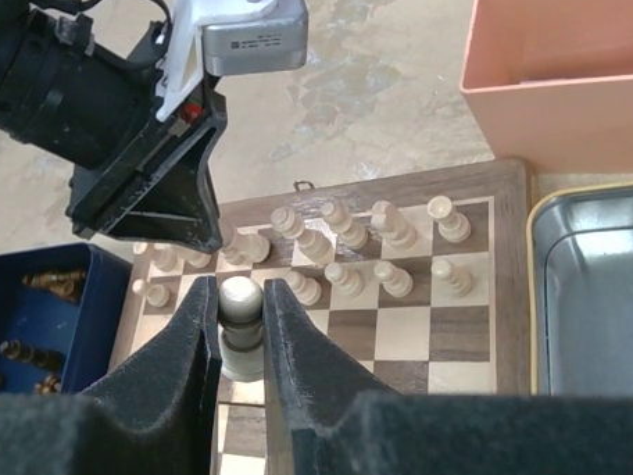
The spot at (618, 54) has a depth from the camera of 34.6 cm.
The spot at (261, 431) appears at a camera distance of 35.4 cm.
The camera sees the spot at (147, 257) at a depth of 45.8 cm.
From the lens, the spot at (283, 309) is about 11.7 cm away.
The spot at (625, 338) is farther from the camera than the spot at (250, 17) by 8.2 cm.
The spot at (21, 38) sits 23.2 cm from the camera.
